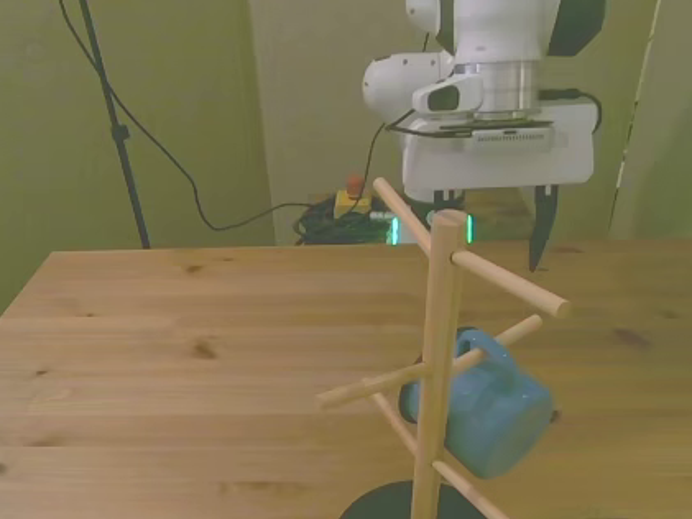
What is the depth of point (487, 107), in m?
0.632
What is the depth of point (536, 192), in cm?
68.7
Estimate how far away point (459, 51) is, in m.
0.641
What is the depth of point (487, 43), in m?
0.616
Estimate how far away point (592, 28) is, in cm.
69.1
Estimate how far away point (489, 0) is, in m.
0.600
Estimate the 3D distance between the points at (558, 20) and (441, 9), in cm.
12.4
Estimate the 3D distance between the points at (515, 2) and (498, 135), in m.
0.125
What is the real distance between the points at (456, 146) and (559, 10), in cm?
17.8
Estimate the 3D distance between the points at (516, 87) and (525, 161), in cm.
8.0
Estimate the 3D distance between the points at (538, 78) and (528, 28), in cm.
4.8
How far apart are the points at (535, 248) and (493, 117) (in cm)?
15.2
